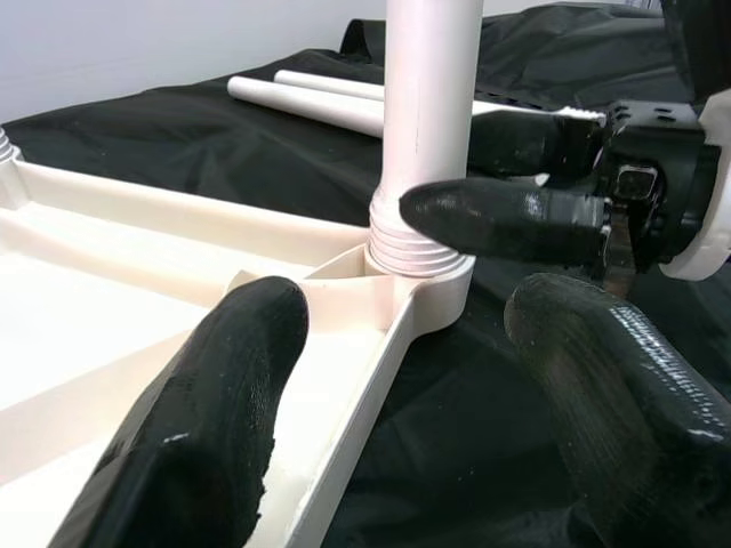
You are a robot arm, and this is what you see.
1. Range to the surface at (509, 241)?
15.2 cm
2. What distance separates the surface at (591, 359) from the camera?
7.0 cm
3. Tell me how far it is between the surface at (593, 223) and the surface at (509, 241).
2.6 cm
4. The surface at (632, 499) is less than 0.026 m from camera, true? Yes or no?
No
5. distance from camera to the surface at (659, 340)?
6.7 cm
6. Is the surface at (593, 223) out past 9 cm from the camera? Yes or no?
Yes
